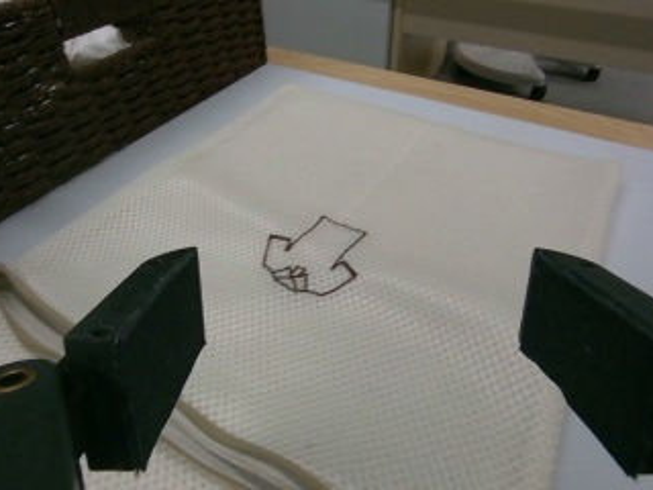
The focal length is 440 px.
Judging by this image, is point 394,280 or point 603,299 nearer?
point 603,299

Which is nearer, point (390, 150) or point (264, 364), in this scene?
point (264, 364)

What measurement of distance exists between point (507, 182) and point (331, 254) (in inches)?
5.58

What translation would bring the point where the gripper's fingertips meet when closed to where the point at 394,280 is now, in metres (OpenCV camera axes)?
(0.030, 0.011, 0.133)

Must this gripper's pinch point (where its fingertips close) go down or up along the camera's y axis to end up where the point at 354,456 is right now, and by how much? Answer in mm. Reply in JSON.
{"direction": "down", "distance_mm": 76}

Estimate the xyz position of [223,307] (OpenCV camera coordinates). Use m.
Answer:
(-0.055, 0.033, 0.234)

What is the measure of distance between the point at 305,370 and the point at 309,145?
0.199 meters

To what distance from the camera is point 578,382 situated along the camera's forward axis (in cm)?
8.2

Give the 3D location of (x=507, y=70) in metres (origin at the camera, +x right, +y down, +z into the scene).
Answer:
(0.630, -0.609, 1.546)

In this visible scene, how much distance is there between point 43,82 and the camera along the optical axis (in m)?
0.290

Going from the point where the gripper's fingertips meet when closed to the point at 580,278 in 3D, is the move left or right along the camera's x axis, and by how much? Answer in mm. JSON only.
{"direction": "right", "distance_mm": 40}

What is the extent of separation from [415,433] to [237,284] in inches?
4.75

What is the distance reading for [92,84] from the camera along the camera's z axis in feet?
1.046

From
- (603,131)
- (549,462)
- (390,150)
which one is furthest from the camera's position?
(603,131)

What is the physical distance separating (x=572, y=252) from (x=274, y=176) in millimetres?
199

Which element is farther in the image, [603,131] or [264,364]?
[603,131]

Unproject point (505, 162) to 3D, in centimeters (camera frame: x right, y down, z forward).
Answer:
(13.2, -6.1, 32.9)

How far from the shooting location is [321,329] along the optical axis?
22.2cm

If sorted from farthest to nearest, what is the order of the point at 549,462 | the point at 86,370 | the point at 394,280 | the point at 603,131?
the point at 603,131, the point at 394,280, the point at 549,462, the point at 86,370

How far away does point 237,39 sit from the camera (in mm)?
429

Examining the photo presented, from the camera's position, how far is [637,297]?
7.6 cm

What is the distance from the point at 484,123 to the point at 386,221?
16.5cm

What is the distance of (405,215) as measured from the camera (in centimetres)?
28.6

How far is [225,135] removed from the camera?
36.4cm

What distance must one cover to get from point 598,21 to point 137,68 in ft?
3.936

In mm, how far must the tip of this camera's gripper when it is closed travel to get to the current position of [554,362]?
47

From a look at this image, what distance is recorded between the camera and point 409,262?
10.05 inches
